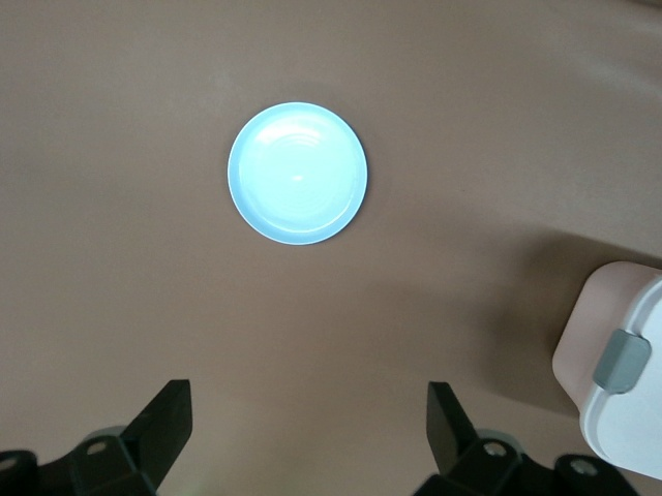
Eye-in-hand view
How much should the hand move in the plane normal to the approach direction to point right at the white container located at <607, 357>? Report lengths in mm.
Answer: 299 mm to the right; 71 mm down
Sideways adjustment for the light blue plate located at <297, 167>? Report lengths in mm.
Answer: 40 mm to the left
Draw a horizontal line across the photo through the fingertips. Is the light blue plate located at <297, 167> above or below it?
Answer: above
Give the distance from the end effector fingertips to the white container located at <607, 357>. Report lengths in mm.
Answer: approximately 396 mm
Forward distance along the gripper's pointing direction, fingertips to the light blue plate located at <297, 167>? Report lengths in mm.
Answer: approximately 389 mm
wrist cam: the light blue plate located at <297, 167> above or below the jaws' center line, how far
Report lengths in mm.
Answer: 142 mm up
